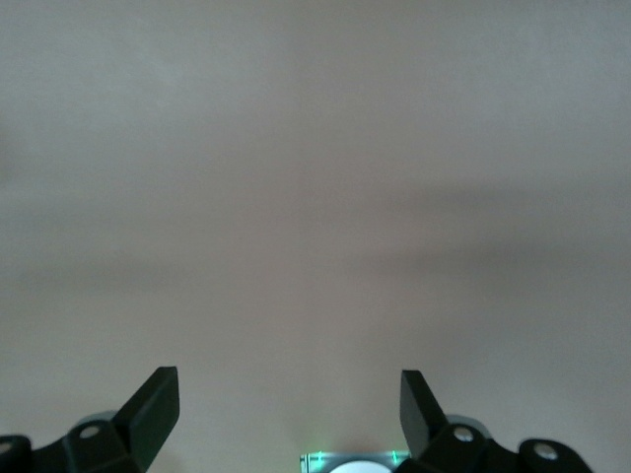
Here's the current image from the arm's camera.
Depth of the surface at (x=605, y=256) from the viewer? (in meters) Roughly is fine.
From the lens, the surface at (x=605, y=256) is about 0.57 m away.
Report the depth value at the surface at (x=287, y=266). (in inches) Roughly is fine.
From where the picture was taken, the surface at (x=287, y=266) is about 22 in away.
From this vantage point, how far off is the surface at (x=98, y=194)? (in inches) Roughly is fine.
Along the camera's viewing axis, the surface at (x=98, y=194) is 21 in out.
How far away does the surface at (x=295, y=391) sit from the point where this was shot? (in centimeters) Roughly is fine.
The estimated depth of the surface at (x=295, y=391) from the camera is 64 cm.
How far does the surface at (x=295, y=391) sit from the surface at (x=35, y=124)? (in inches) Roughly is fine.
The distance of the surface at (x=35, y=124) from the surface at (x=295, y=391) is about 22 in.
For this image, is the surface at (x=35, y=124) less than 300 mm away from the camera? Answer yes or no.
no
